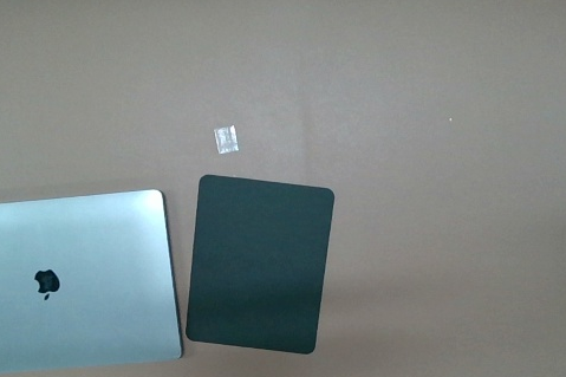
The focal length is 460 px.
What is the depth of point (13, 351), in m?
0.574
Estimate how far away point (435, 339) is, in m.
0.570
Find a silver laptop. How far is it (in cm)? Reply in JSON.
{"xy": [43, 283], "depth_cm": 55.8}
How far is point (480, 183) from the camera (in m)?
0.542
